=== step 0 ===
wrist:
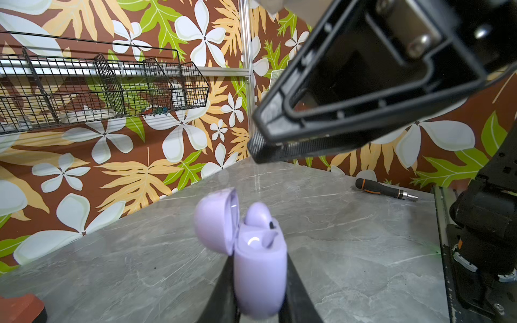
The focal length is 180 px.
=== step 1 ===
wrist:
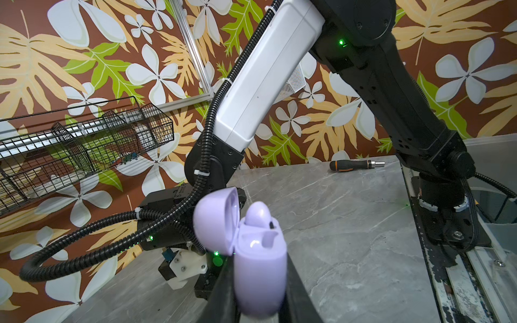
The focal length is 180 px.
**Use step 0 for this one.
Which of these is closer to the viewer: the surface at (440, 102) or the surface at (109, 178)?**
the surface at (440, 102)

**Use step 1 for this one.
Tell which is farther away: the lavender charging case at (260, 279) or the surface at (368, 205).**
the surface at (368, 205)

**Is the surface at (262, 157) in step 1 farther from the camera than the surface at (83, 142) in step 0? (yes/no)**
yes

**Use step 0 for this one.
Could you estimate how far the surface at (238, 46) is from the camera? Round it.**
0.84 m

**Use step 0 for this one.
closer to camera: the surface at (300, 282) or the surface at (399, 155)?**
the surface at (300, 282)

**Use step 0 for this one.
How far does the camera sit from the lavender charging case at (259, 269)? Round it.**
0.06 m

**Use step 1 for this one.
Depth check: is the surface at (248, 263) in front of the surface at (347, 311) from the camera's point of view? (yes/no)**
yes

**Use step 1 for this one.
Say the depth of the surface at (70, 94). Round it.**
0.51 m

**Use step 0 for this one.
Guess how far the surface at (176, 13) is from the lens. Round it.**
0.60 m

